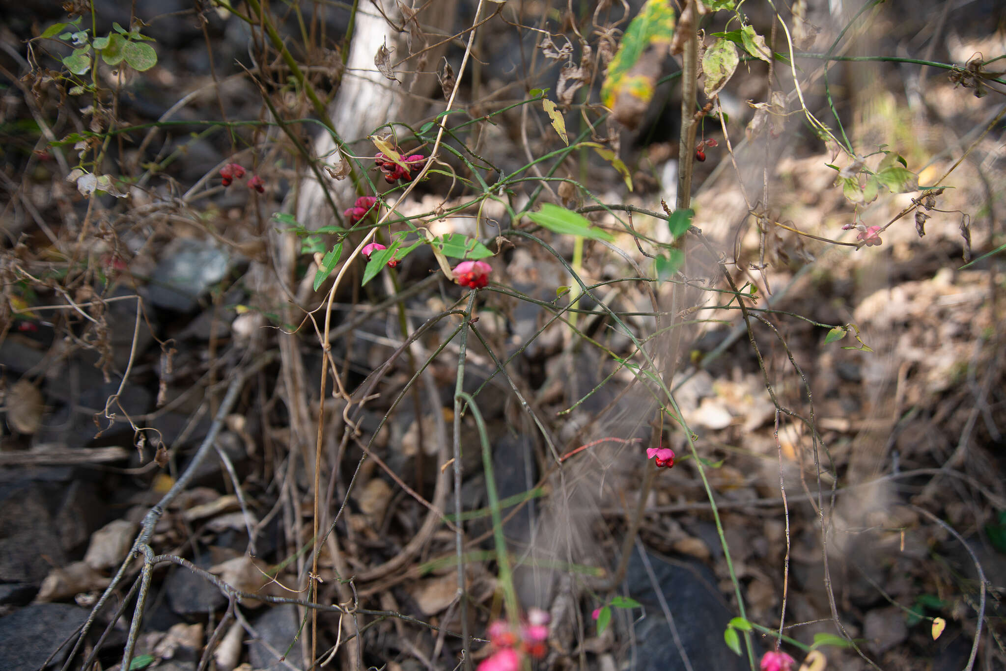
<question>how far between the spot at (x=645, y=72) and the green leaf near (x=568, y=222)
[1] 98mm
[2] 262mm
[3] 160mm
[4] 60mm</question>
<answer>[1]</answer>
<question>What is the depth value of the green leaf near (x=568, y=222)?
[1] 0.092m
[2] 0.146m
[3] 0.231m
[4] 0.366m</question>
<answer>[4]</answer>
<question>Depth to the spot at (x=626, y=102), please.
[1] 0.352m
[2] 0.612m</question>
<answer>[1]</answer>
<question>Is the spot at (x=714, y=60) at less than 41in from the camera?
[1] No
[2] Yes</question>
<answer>[2]</answer>
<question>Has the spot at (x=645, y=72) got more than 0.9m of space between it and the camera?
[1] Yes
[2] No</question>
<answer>[2]</answer>
